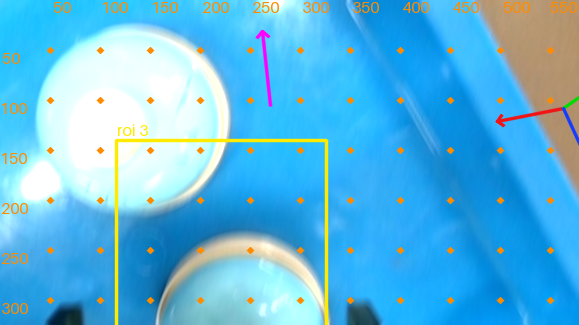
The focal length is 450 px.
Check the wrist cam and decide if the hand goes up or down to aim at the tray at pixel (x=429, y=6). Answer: up
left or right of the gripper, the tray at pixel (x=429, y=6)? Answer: right
